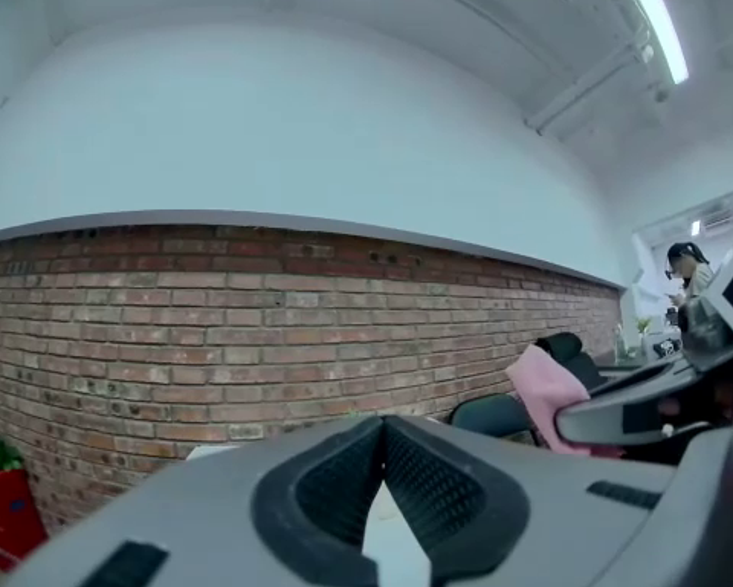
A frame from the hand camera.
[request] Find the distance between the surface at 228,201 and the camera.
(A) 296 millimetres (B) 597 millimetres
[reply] B
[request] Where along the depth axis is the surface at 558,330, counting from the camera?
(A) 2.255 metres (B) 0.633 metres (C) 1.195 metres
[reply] C
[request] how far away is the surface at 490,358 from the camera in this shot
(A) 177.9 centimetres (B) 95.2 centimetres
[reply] B
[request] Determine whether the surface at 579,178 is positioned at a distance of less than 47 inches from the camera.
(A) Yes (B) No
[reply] B
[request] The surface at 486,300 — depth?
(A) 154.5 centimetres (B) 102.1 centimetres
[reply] B
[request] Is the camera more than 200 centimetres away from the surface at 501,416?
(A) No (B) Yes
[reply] A
